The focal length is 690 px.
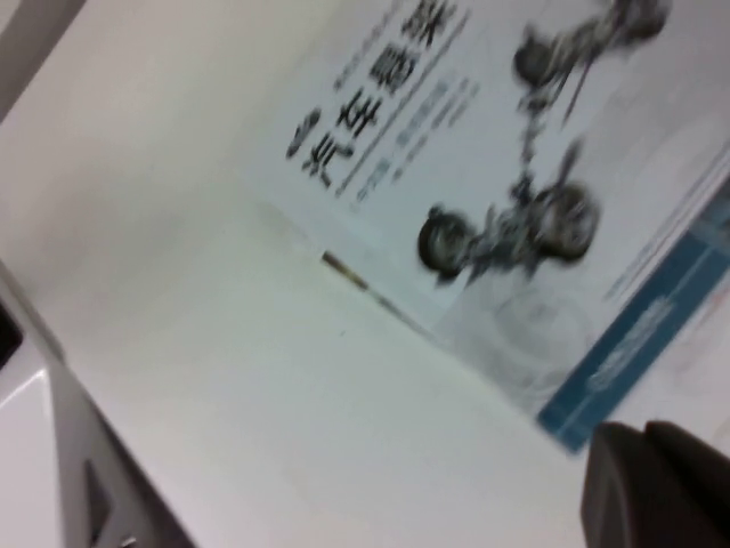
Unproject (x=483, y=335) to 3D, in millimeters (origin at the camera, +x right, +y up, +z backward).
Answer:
(50, -19, -288)

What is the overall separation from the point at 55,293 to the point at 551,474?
0.31 m

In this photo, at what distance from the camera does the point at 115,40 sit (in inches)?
18.05

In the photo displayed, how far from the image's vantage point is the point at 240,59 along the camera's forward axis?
41.3cm

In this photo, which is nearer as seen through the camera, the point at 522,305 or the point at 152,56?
the point at 522,305

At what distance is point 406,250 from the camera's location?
1.018 ft

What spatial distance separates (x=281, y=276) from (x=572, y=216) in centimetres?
15.8

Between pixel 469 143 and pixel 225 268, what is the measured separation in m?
0.16

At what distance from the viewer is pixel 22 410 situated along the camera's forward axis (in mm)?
420

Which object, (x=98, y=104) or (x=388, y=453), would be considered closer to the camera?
(x=388, y=453)

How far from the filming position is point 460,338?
295mm

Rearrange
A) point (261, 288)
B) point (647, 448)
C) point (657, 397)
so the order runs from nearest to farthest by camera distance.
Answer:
point (647, 448) < point (657, 397) < point (261, 288)

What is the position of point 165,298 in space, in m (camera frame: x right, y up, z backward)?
(-0.112, -0.006, -0.396)

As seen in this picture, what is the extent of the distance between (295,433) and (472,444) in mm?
92

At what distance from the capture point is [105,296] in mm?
414

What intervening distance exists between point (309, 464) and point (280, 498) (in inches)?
0.89

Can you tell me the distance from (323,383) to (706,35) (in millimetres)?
223

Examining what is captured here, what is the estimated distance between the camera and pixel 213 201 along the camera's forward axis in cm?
39.8

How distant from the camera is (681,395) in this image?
25.0 cm

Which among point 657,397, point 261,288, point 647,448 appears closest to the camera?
point 647,448

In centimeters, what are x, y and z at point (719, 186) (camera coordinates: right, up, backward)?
(13.2, 3.8, -25.8)

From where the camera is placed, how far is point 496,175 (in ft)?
0.97

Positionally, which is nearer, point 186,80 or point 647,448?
point 647,448
